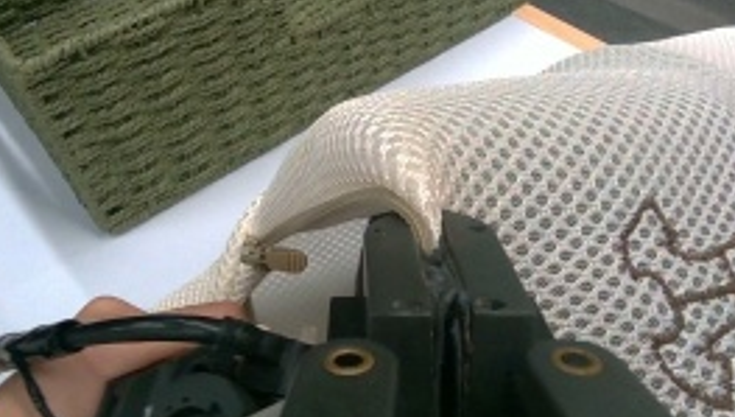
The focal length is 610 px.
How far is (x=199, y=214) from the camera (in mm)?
370

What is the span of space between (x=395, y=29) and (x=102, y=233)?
0.736 ft

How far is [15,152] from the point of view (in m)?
0.42

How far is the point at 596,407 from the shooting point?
0.206 feet

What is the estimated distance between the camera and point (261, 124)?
1.236ft

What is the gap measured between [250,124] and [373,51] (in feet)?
0.31

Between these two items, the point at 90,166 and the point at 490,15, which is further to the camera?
the point at 490,15

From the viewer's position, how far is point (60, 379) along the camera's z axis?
0.19m

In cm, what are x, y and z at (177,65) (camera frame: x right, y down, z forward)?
(-9.9, -7.4, 32.1)

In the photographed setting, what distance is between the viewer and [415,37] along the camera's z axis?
0.42 m

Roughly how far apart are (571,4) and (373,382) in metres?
1.61

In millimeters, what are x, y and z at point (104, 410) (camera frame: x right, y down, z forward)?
(-78, 60, 178)

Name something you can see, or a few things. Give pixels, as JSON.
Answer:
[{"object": "mesh bag", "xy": [674, 158]}]

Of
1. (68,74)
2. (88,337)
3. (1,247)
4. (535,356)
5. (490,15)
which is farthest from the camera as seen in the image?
(490,15)

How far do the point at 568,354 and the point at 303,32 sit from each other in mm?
315

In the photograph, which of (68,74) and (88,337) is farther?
(68,74)

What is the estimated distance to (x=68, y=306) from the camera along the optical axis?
33.4cm

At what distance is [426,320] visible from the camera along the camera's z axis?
80 mm
